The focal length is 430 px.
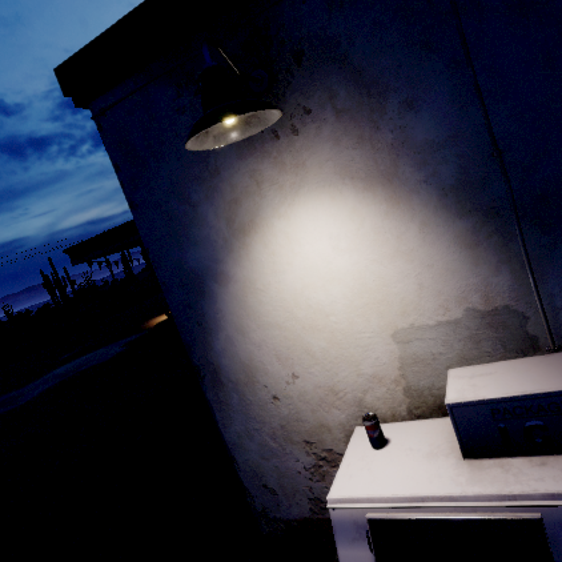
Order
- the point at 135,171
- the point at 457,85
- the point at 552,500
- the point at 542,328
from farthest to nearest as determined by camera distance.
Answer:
the point at 135,171
the point at 542,328
the point at 457,85
the point at 552,500

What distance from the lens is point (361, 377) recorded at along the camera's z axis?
257 cm

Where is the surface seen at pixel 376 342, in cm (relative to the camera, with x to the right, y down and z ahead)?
(55, 35, 247)

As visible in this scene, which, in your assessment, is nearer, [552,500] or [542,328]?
[552,500]

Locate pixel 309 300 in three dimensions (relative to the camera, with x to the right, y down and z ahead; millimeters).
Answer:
(175, 112, 2563)

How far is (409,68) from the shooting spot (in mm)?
2009

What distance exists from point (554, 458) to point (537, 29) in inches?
72.2

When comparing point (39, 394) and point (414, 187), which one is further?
point (39, 394)

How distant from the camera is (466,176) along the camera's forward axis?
2042 millimetres

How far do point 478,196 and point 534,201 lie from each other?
24cm

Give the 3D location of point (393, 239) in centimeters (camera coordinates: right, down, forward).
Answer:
(60, -23, 226)

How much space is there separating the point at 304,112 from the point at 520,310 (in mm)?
1506

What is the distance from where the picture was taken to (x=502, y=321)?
7.10 ft

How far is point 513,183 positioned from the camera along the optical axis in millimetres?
1973

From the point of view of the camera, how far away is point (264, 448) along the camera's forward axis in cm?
302

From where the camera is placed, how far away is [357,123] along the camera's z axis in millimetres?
2172

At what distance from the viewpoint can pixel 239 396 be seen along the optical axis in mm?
2982

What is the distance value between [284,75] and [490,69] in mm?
1007

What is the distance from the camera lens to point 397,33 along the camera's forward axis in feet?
6.52

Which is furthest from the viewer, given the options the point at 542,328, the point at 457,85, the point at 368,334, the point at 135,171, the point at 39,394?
the point at 39,394

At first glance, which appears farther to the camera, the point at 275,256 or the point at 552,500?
the point at 275,256

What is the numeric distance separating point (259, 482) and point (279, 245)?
70.0 inches

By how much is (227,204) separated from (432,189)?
1.19 metres
